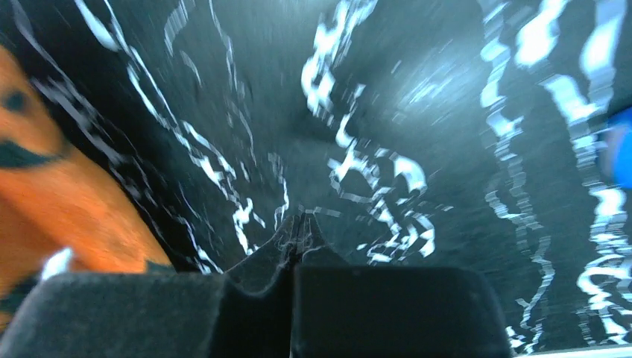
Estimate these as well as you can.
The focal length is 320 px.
more remote of point (609, 262) and point (574, 71) = point (609, 262)
point (388, 51) camera depth (centimetres) = 16.3
sensor-to-point (573, 155) distance (centimetres) = 17.6
lens-to-point (472, 170) distance (centimetres) = 18.8
sensor-to-point (101, 100) distance (centimetres) = 19.9
depth of point (332, 54) (centimetres) = 16.7
